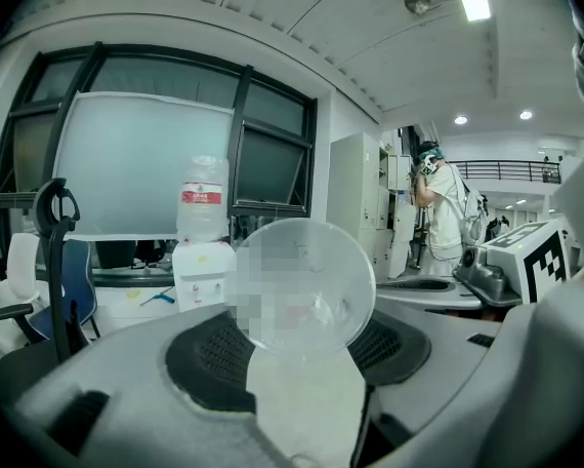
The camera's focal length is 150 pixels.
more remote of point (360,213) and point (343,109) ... Point (343,109).
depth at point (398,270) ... 6.2 ft.
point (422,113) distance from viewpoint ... 4.9 ft.
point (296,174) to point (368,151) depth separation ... 2.1 ft.
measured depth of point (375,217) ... 4.6 ft.
